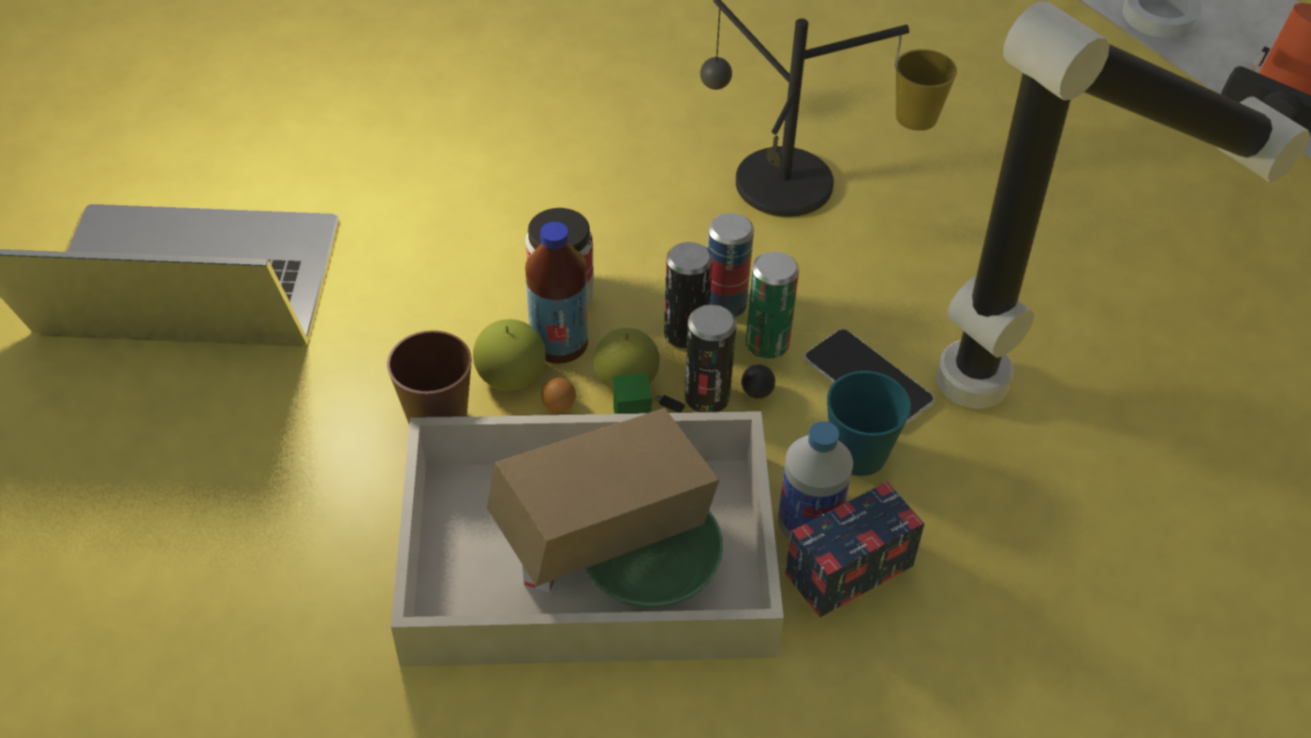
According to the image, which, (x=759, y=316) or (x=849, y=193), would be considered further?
(x=849, y=193)

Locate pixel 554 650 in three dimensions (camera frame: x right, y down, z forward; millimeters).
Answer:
(-100, 280, 1477)

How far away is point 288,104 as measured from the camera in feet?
6.764

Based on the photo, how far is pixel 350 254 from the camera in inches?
73.67

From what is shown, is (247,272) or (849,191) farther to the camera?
(849,191)

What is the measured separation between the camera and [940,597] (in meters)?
1.555

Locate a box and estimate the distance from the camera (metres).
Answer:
(600, 494), 1.454 metres

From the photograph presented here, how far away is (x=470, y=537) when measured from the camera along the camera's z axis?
1590 millimetres

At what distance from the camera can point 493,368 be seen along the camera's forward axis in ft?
5.506

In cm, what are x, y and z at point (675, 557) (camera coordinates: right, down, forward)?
(2.1, 20.0, 157.3)

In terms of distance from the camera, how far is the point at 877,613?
1540 millimetres

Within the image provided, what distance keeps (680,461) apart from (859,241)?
528 mm

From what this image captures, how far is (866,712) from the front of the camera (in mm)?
1466

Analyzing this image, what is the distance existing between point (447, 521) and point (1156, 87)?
2.783 ft

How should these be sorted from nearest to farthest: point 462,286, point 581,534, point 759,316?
1. point 581,534
2. point 759,316
3. point 462,286

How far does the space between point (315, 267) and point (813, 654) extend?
786 mm

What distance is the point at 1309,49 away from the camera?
1.779 m

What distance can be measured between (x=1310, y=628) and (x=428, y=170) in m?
1.197
